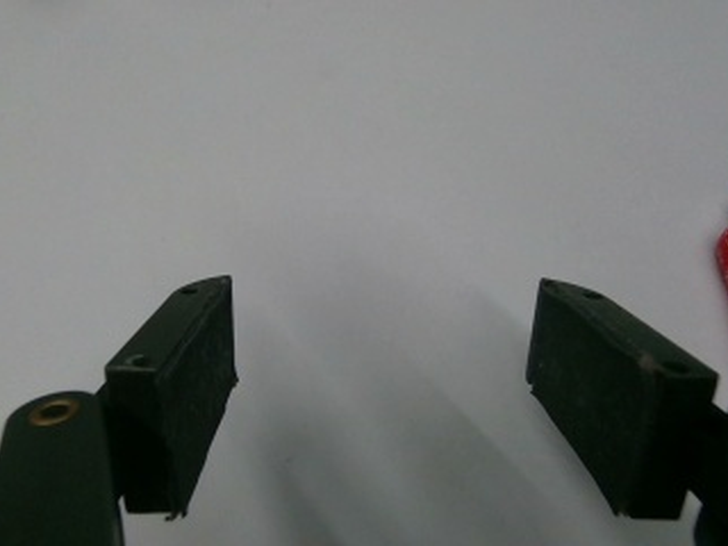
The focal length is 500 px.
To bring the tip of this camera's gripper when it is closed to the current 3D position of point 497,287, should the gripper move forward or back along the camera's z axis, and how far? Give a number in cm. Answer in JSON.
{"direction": "forward", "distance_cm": 2.9}

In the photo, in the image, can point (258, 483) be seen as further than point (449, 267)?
No

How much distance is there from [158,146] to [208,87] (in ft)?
0.120

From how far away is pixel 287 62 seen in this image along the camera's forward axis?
7.92 inches

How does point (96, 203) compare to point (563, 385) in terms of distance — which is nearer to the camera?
point (563, 385)

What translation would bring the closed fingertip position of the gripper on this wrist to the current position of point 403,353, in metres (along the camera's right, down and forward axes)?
(0.008, 0.014, 0.016)

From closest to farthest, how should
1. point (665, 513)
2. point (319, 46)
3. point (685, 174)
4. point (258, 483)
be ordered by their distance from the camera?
1. point (665, 513)
2. point (258, 483)
3. point (685, 174)
4. point (319, 46)

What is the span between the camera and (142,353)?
6.5cm

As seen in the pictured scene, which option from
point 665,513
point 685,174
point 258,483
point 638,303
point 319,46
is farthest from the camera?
point 319,46

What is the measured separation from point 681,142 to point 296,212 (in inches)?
5.35

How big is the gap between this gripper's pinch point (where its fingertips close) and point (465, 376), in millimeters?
33

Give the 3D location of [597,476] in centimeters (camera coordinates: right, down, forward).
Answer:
(3.6, 3.2, 7.9)

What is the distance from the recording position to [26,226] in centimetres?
15.0

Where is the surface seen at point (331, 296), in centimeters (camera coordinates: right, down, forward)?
(-0.9, 0.7, 13.8)

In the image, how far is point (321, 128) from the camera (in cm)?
17.8

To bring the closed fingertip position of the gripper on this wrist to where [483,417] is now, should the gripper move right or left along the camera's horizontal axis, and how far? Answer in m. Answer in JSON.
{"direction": "right", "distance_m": 0.027}

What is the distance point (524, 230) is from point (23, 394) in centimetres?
14.5

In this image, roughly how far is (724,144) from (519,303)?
10.5 cm

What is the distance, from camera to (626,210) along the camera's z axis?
0.522 feet

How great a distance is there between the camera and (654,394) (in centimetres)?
6.8

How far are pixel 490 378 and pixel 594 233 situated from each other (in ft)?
0.200

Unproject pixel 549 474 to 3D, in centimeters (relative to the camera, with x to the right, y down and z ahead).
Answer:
(4.1, 4.5, 11.3)

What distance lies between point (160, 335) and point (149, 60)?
6.90 inches

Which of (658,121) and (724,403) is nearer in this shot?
(724,403)

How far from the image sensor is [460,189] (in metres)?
0.162

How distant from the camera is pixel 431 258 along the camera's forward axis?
147mm

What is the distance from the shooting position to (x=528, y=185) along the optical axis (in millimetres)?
164
